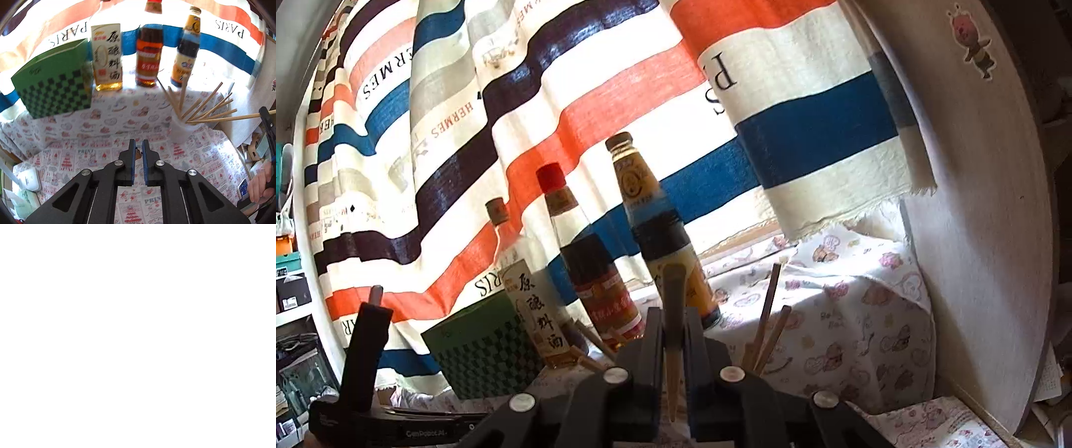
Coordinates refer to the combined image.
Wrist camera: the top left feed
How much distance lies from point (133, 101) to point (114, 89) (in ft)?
0.19

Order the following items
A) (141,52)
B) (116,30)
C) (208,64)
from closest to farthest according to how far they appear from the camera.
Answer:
(116,30)
(141,52)
(208,64)

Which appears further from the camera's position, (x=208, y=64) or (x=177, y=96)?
(x=208, y=64)

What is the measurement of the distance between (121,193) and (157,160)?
0.706ft

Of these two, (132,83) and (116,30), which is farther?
(132,83)

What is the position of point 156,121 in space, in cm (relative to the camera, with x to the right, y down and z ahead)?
(6.3, 2.1, 34.8)

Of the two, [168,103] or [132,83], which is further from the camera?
[168,103]

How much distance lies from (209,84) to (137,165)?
0.39 metres

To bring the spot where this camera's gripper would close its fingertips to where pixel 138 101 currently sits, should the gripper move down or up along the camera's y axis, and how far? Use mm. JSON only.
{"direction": "up", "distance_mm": 70}

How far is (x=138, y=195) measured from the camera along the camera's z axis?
20.9 centimetres

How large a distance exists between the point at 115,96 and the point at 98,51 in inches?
4.36

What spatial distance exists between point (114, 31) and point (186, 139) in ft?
1.16

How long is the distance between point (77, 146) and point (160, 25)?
0.41m

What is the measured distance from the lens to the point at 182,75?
256mm

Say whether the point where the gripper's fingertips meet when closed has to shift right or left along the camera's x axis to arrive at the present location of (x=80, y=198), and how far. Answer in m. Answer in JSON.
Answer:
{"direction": "left", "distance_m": 0.032}

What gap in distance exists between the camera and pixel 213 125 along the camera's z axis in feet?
1.46

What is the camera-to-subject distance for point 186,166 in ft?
0.88

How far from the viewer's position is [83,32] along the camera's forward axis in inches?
7.36

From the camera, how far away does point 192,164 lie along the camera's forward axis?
26.9cm

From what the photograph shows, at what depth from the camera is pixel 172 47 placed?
0.761 feet

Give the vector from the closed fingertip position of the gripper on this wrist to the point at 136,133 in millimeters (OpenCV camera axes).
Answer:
(-2, 26, 216)

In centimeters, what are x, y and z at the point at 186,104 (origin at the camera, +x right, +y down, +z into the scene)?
(15.6, -3.5, 31.5)

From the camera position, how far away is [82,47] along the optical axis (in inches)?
5.74

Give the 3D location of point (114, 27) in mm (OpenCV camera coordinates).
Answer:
(-43, -163, 144)

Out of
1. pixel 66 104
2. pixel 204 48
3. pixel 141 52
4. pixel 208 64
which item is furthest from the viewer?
pixel 208 64

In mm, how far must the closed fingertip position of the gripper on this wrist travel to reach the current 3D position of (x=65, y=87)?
158

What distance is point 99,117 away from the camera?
0.27 metres
